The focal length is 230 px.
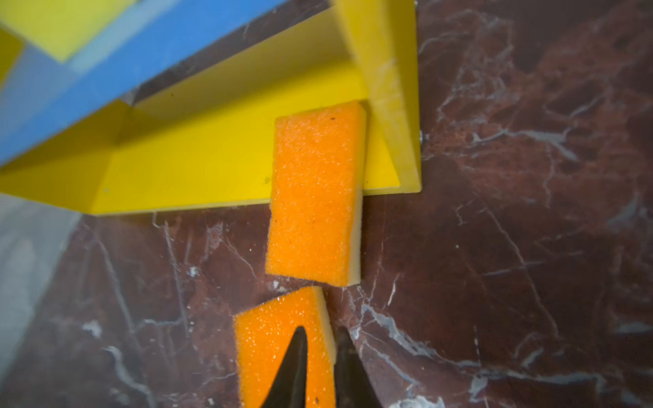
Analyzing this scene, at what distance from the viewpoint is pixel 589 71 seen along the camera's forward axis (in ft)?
0.445

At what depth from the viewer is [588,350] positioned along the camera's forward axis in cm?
10.4

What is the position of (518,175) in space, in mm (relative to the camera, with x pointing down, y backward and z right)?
(-17, -136, 119)

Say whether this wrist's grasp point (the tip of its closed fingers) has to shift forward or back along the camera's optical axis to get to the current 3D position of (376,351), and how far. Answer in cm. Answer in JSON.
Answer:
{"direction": "forward", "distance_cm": 4.9}

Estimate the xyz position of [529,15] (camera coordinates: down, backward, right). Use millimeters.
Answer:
(-124, -160, 148)

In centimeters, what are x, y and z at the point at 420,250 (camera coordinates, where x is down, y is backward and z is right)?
(2.7, -14.9, 6.7)

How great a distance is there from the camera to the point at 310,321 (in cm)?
14.8

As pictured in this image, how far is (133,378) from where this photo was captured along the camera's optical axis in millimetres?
237

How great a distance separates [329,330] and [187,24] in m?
0.158

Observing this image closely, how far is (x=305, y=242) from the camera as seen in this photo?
6.42 inches

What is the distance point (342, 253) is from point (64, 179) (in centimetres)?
46.2

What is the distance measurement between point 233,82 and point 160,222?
7.58 inches

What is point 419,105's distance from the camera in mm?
179

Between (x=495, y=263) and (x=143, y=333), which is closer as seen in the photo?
(x=495, y=263)

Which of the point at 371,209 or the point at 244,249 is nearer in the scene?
the point at 371,209

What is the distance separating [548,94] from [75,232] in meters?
0.659

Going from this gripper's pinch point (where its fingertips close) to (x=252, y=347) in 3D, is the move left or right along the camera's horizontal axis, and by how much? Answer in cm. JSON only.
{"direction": "left", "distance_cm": 4.4}

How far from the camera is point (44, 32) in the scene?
4.00 inches

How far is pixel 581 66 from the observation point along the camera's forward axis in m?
0.138

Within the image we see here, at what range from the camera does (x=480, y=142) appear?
0.151 meters

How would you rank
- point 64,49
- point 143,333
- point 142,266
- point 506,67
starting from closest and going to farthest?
point 64,49 → point 506,67 → point 143,333 → point 142,266

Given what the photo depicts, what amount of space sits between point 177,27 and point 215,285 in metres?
0.206

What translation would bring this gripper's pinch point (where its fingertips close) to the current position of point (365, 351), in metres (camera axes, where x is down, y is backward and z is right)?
(0.036, -0.052, 0.032)

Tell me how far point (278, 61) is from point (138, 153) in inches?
10.64

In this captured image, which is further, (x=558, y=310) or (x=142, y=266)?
(x=142, y=266)

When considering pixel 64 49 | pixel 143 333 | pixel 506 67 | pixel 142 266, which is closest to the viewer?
pixel 64 49

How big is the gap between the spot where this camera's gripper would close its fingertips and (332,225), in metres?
0.072
